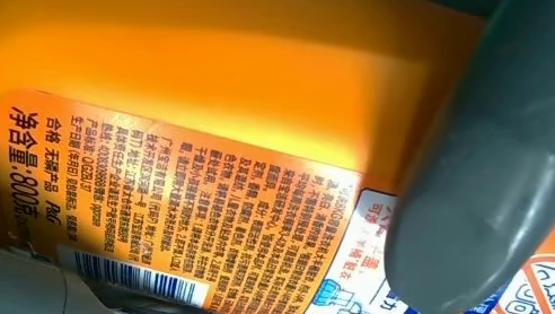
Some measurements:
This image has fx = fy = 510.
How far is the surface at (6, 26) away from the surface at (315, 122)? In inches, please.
2in
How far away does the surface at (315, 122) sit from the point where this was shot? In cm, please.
8cm
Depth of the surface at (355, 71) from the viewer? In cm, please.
8cm
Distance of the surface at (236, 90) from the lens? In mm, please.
80mm
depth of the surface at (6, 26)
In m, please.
0.08m
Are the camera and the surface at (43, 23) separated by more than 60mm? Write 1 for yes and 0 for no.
1
